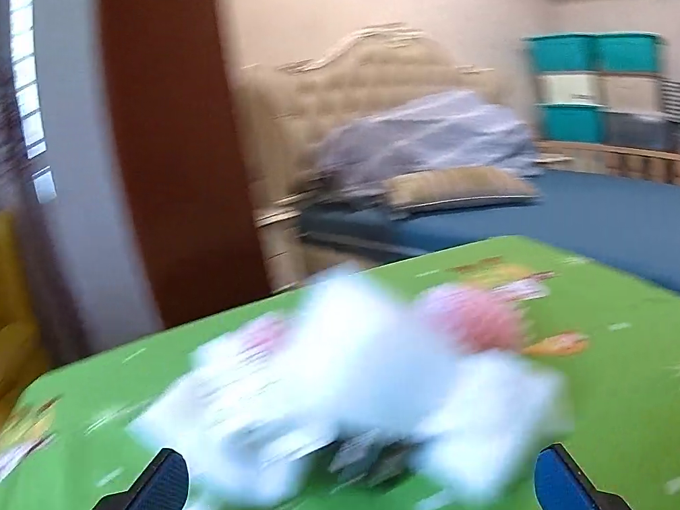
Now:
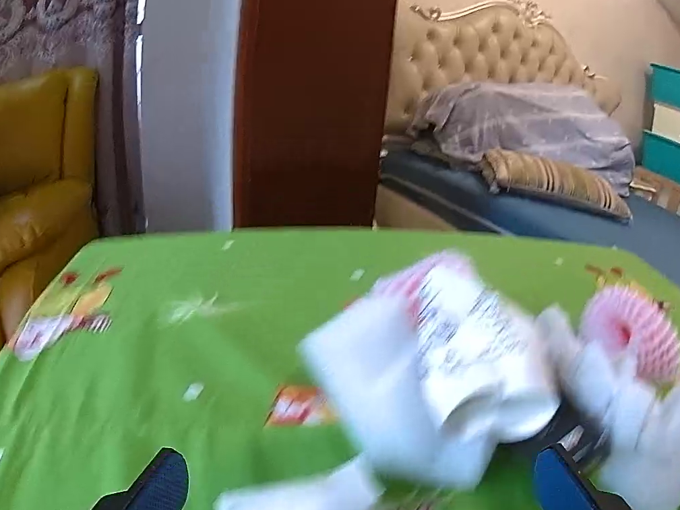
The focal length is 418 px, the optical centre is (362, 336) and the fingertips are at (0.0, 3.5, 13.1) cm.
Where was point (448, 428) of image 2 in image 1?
[248, 461]
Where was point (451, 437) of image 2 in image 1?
[257, 465]
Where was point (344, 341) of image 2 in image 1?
[164, 413]
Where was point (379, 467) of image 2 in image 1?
[222, 500]
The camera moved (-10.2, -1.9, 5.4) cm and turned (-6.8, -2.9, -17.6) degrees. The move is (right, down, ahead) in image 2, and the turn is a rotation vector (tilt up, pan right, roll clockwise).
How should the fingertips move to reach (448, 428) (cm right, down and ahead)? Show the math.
Match in image 1: (248, 461)
Lens distortion: small
Without the rotation = (248, 461) rotated by (6.8, 2.9, 17.6) degrees = (249, 373)
Shift in x = 249 - 448 = -199 px
Pixels from centre = 249 - 362 = -113 px
Depth = (focal length * move right - pixels from centre * move ahead) / shift = (418 * (-10.2) - (-113) * 5.4) / (-199) = (-4263.6 - (-610.2)) / (-199) = -3653.4 / (-199) = 18.4 cm
Right of the camera: about 3.9 cm
Down from the camera: about 4.2 cm
From the fingertips = (right, down, depth) - fingertips = (3.9, 4.2, 18.4) - (0.0, 3.5, 13.1) = (3.9, 0.7, 5.3) cm
Between the fingers? no
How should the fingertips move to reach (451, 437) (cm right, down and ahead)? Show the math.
Match in image 1: (257, 465)
Lens distortion: small
Without the rotation = (257, 465) rotated by (6.8, 2.9, 17.6) degrees = (256, 379)
Shift in x = 256 - 451 = -195 px
Pixels from centre = 256 - 362 = -106 px
Depth = (focal length * move right - pixels from centre * move ahead) / shift = (418 * (-10.2) - (-106) * 5.4) / (-195) = (-4263.6 - (-572.4)) / (-195) = -3691.2 / (-195) = 18.9 cm
Right of the camera: about 4.2 cm
Down from the camera: about 4.7 cm
From the fingertips = (right, down, depth) - fingertips = (4.2, 4.7, 18.9) - (0.0, 3.5, 13.1) = (4.2, 1.2, 5.8) cm
Between the fingers? no
